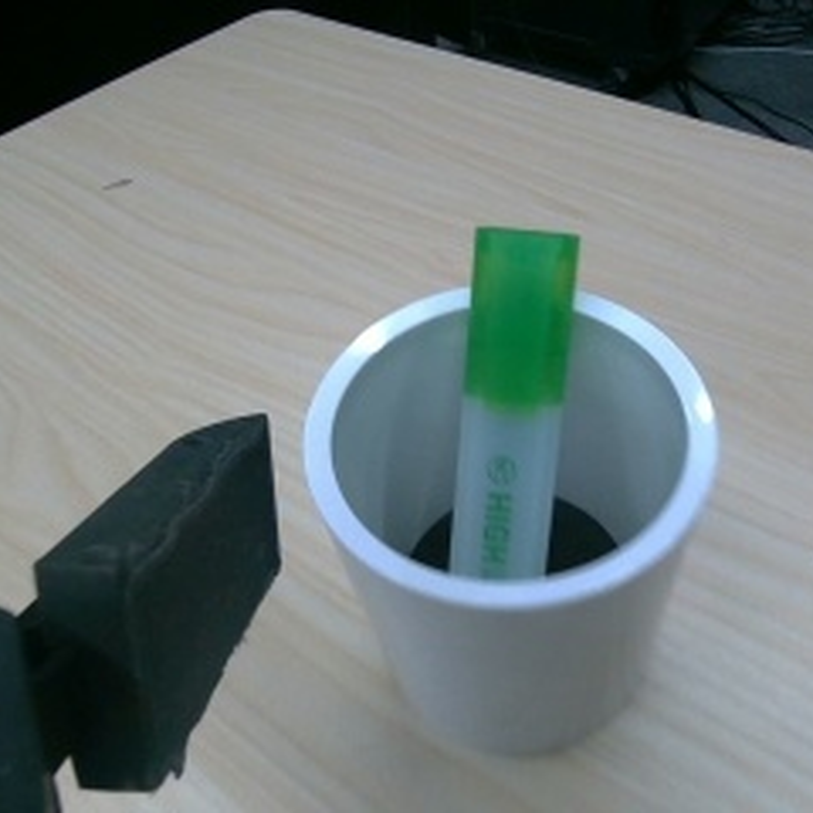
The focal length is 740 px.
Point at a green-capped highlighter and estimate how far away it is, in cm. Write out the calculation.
Pixel: (513, 408)
Opposite edges: (465, 400), (563, 409)
Size in the image = √((563 − 465)² + (409 − 400)²) = 98 px
True size ≈ 2.3 cm
Distance = focal length × true size / size in the image = 740 × 2.3 / 98 = 17.4 cm
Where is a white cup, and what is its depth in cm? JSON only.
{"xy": [519, 665], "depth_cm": 14.8}
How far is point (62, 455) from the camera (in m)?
0.278
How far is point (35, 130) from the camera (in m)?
0.449
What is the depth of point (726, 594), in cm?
22.9
